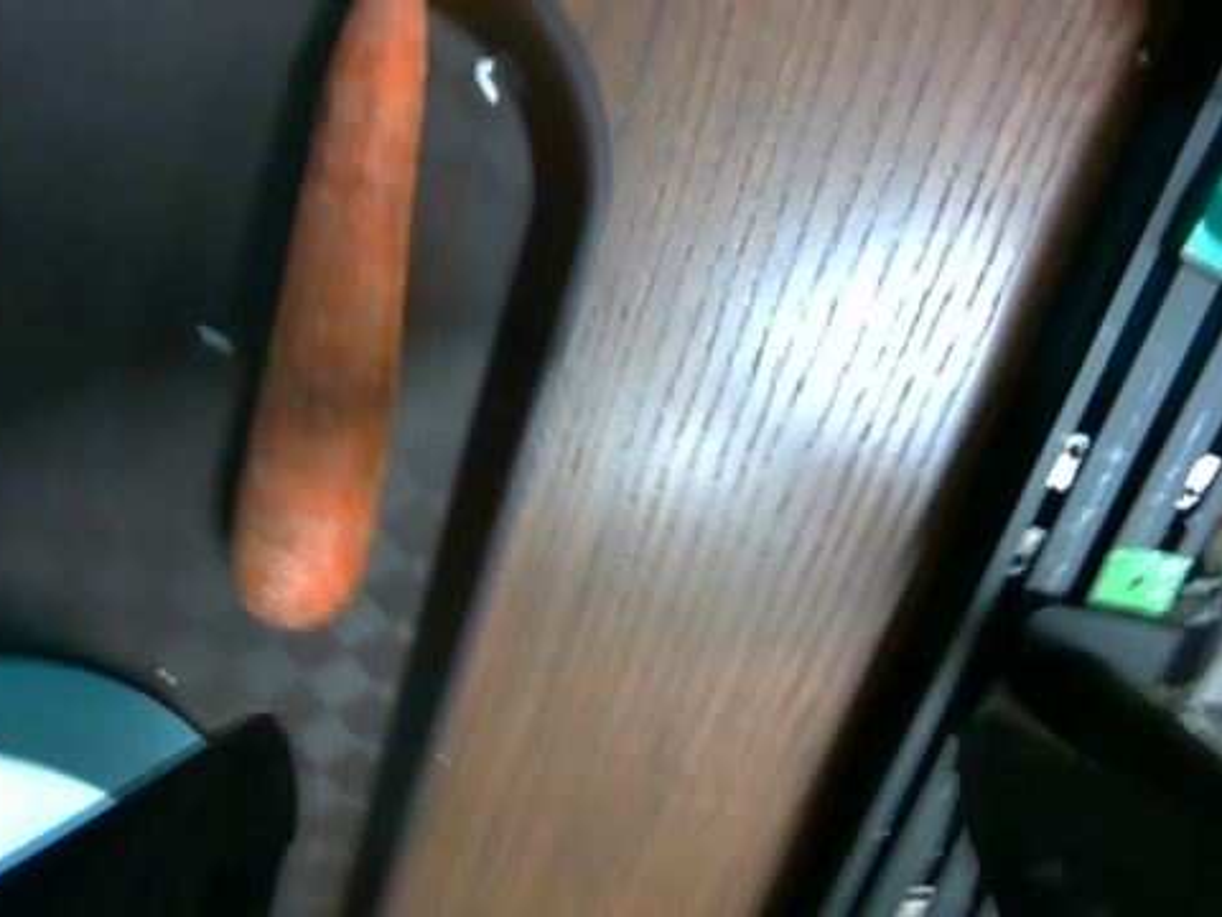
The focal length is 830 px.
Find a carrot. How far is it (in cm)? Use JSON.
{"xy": [322, 421], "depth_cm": 15.6}
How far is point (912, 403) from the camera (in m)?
0.210
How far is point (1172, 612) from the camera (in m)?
0.222
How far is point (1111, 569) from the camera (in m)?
0.215
